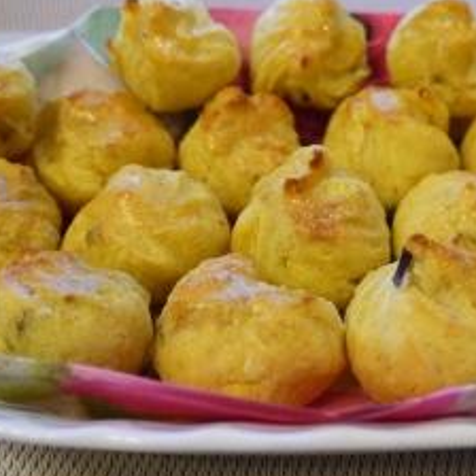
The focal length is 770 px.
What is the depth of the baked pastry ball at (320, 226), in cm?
21.8
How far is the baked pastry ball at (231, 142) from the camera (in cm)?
24.9
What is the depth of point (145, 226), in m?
0.20
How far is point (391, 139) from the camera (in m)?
0.23
